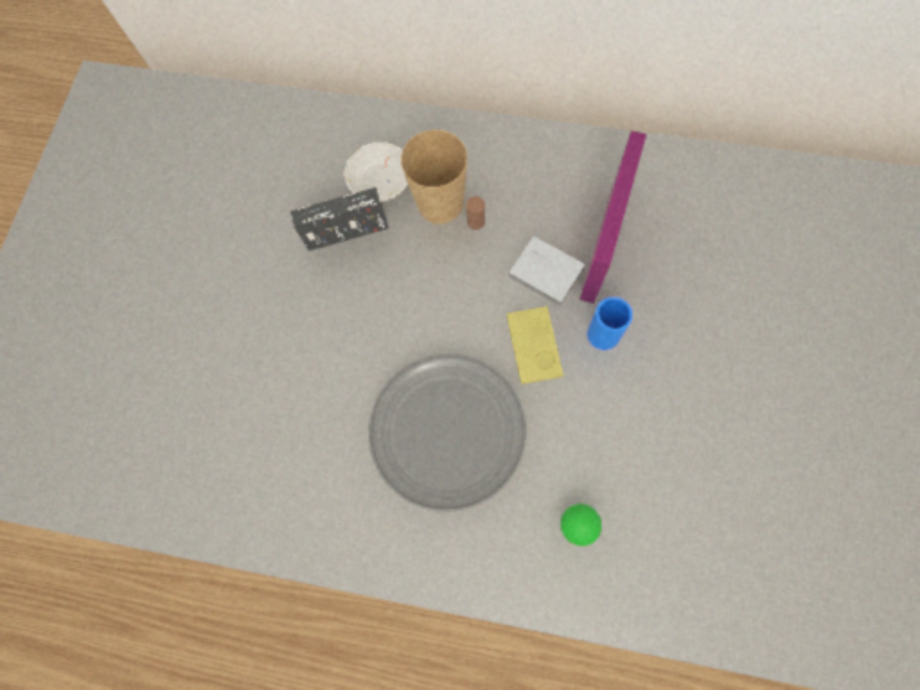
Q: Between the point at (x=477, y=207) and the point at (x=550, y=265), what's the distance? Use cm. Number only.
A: 14
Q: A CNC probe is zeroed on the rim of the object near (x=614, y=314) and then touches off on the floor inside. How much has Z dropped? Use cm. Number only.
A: 8
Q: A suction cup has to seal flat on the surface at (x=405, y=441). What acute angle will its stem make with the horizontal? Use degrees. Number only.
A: 90
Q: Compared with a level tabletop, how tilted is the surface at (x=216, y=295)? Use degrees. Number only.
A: 0
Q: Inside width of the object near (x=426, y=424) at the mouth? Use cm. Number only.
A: 21
